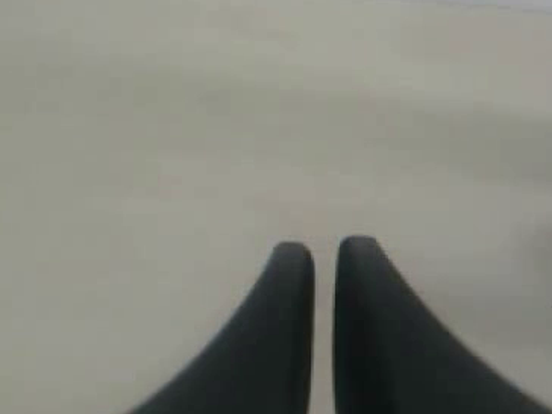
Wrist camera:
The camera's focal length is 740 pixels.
depth at the table at (72, 134) - 46 centimeters
farther object (the spot at pixel (144, 2) | the spot at pixel (519, 129)) - the spot at pixel (144, 2)
the spot at pixel (43, 231) compared to the spot at pixel (366, 14), nearer - the spot at pixel (43, 231)
the table at (72, 134)–the spot at pixel (79, 217) distance - 8 centimeters
